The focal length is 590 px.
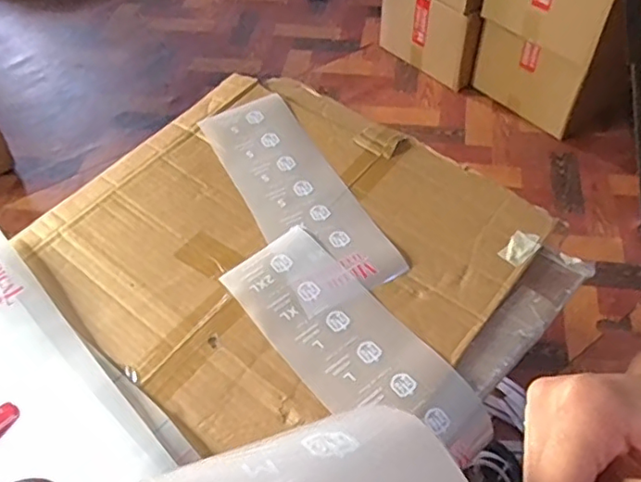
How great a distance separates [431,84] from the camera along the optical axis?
1.676m

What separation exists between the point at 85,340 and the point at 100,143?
1.112 meters

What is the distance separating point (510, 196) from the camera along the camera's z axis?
0.676 meters

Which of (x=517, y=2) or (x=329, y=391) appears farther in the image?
(x=517, y=2)

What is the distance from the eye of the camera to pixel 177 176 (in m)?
0.731

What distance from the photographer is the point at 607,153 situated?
4.843ft

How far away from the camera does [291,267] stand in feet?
2.090

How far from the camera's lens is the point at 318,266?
25.07 inches

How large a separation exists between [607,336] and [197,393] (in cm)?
92.6

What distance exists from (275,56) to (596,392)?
5.598ft

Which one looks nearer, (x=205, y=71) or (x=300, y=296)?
(x=300, y=296)

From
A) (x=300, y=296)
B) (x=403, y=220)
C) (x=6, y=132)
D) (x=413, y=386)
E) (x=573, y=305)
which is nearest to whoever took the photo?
(x=413, y=386)

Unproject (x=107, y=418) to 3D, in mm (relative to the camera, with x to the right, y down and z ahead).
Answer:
(-188, 157, 525)

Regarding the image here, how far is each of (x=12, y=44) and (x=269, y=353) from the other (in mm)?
1844

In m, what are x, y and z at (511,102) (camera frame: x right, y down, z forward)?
(0.514, -0.372, 1.592)

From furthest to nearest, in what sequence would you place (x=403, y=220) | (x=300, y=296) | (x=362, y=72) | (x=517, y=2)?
(x=362, y=72) > (x=517, y=2) > (x=403, y=220) > (x=300, y=296)

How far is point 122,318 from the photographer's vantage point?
0.610m

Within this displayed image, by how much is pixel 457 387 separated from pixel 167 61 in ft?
5.084

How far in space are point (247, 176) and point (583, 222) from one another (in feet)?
3.050

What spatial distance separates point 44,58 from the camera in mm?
1884

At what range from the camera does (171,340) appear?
1.933 feet

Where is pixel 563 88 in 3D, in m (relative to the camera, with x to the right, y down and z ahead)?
(0.582, -0.365, 1.419)

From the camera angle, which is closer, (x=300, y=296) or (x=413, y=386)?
(x=413, y=386)
